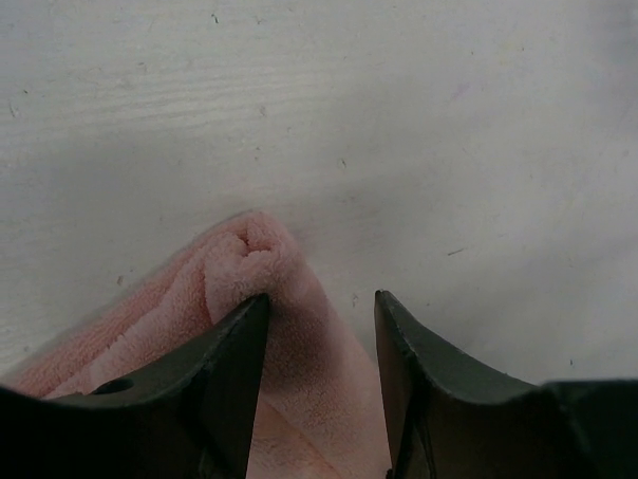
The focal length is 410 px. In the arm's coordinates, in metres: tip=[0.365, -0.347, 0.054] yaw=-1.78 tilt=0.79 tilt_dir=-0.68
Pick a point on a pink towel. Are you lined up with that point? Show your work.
Pink towel: at (320, 420)
Spot straight below the gripper: (309, 286)
Gap right in the picture ≈ 0.004 m
Gap up in the picture ≈ -0.057 m
Picture right, in the arm's axes = (cos(yaw), sin(yaw)) = (cos(-1.78), sin(-1.78)) = (-0.208, -0.978)
Picture up, in the arm's axes = (-sin(yaw), cos(yaw)) = (0.978, -0.208)
Move = gap right × picture right + gap up × picture up = 0.004 × (-0.208, -0.978) + (-0.057) × (0.978, -0.208) = (-0.057, 0.008) m
Goal = tip + move = (0.365, -0.347) + (-0.057, 0.008) = (0.308, -0.339) m
Length of the move = √((-0.057)² + 0.008²) = 0.058 m
Lined up (within 0.02 m)? 0.058 ≥ 0.02, so no
